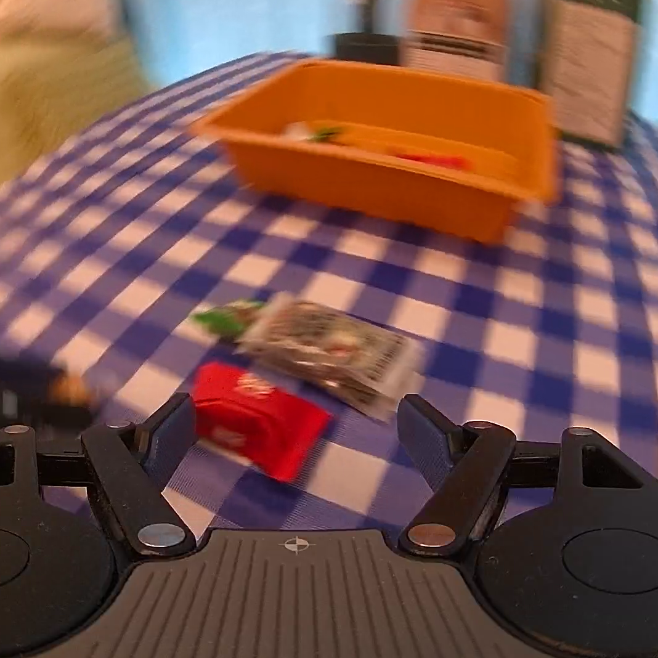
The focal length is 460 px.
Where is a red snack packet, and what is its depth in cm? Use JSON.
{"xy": [251, 418], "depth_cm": 18.8}
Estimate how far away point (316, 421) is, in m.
0.21
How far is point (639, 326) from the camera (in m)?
0.24
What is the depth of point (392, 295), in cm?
28.0
